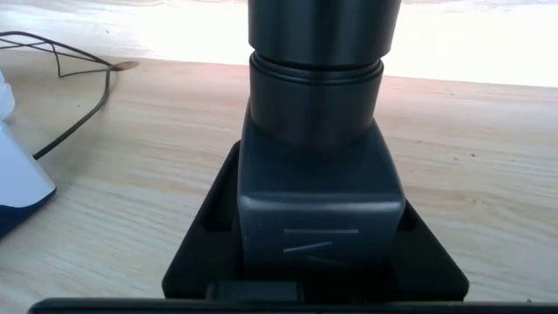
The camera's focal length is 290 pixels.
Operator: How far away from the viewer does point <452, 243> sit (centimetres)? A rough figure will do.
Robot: 18
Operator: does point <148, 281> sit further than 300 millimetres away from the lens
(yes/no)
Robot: no
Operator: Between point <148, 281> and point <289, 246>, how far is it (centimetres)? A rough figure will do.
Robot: 14
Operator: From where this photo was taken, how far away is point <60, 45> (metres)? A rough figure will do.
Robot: 0.56
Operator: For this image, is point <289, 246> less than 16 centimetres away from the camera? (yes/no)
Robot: yes
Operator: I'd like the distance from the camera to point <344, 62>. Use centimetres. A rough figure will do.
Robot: 6
